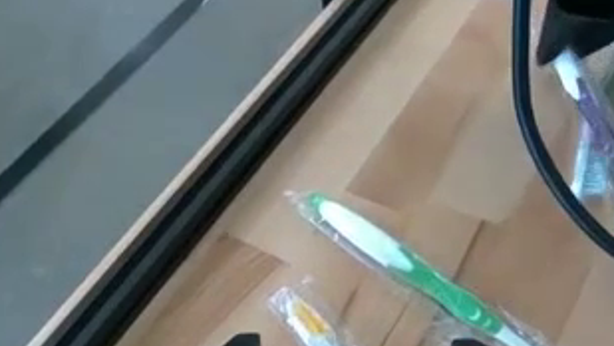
Which is the far one, the spot at (124, 221) or the spot at (96, 22)? Answer in a sentence.

When the spot at (124, 221) and the spot at (96, 22) are compared by camera distance, the farther is the spot at (96, 22).

Is the spot at (217, 158) less than 8.2 inches from the camera?

no

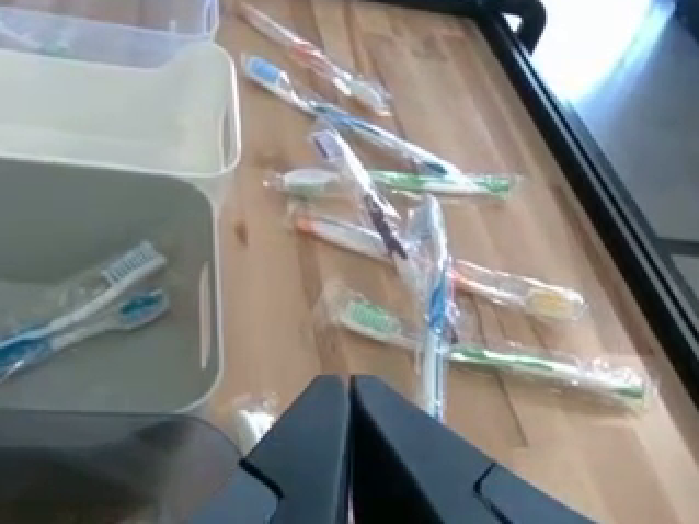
Which is the far one, the spot at (491, 110) or the spot at (678, 130)? Answer in a sentence.

When the spot at (491, 110) and the spot at (678, 130) are compared by camera distance, the farther is the spot at (678, 130).

Is the spot at (307, 257) less than 9 inches from the camera?

no

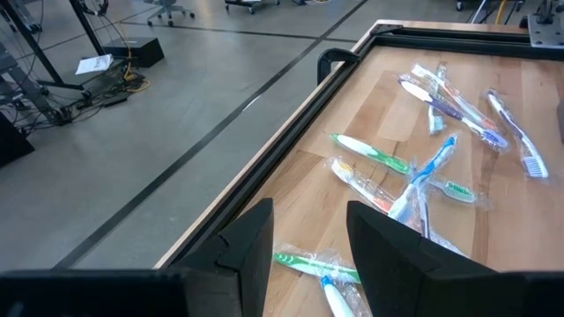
Which is the far one, the spot at (530, 253) or the spot at (451, 67)? Answer in a sentence.

When the spot at (530, 253) and the spot at (451, 67) are compared by camera distance, the farther is the spot at (451, 67).

Is the spot at (195, 92) less than 50 inches from the camera?

no

